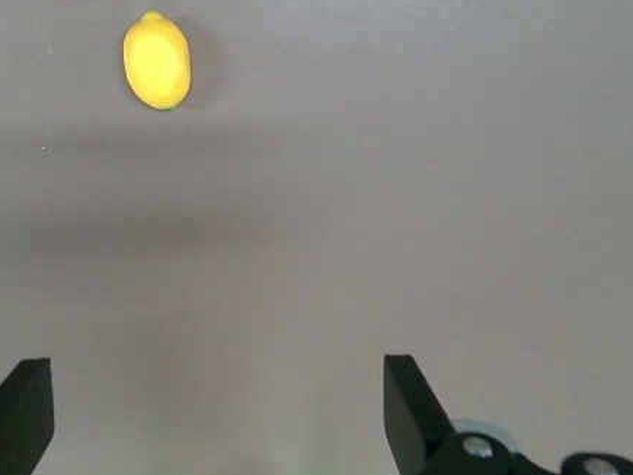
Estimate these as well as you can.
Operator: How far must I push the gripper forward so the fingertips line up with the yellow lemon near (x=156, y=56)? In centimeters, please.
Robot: 35.9cm.
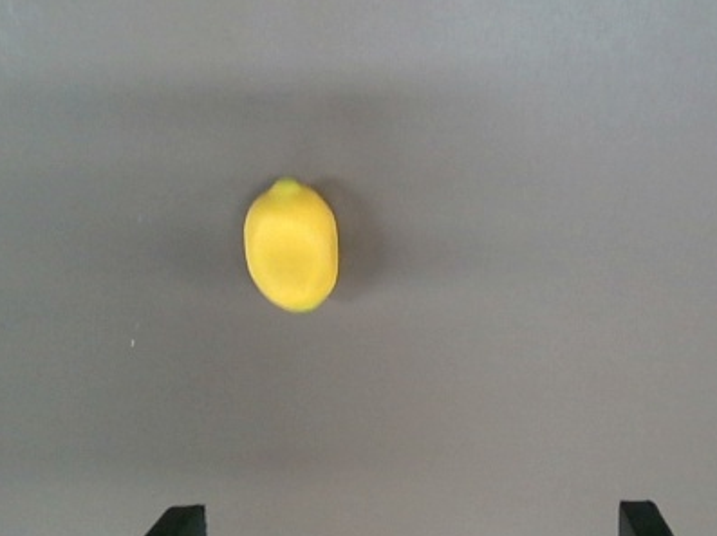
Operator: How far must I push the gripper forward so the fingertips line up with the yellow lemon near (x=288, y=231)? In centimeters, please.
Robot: 29.2cm.
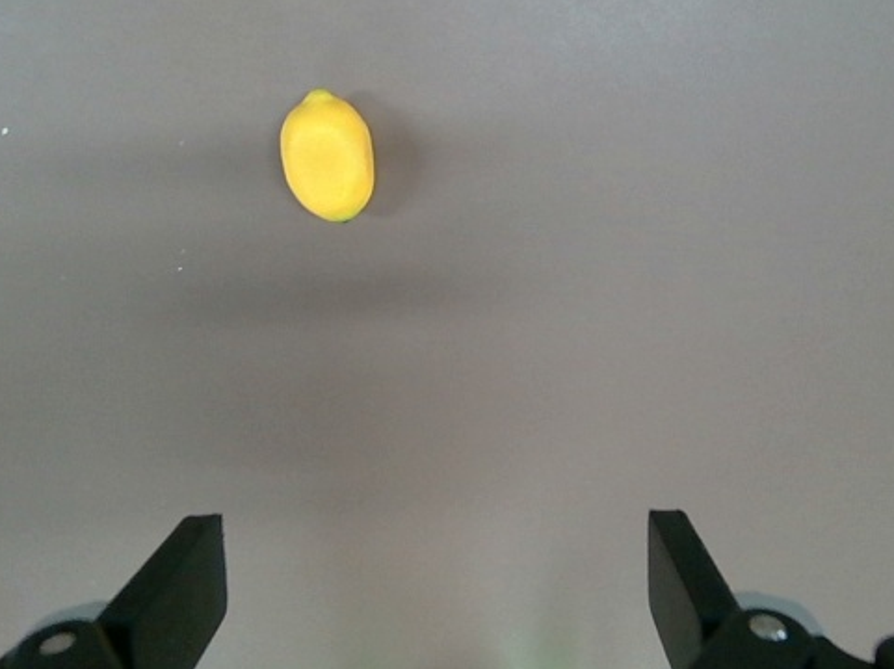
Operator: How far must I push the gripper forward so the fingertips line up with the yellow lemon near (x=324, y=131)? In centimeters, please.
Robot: 32.3cm.
